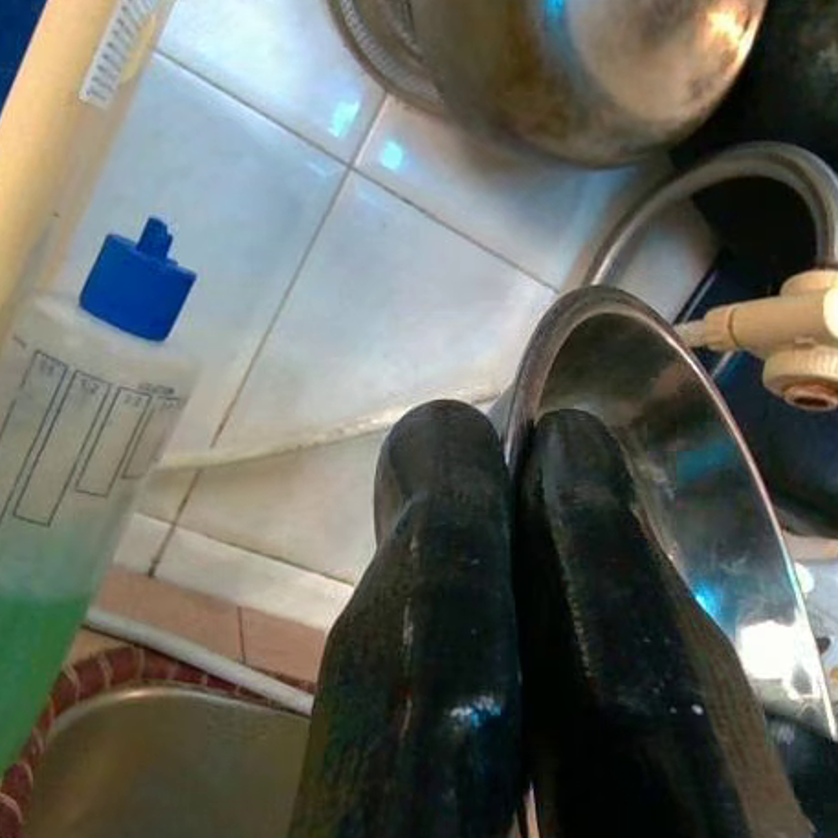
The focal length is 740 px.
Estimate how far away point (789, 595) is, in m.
0.221
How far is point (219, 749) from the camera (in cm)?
39.1
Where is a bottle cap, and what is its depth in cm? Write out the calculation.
Position in the image: (142, 283)
Endpoints: (116, 327), (167, 225)
Size in pixels = √((167 − 116)² + (327 − 225)²) = 114 px
Real size ≈ 3.8 cm
Depth = focal length × real size / size in pixels = 740 × 3.8 / 114 = 24.7 cm
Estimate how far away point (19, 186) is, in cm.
20.3
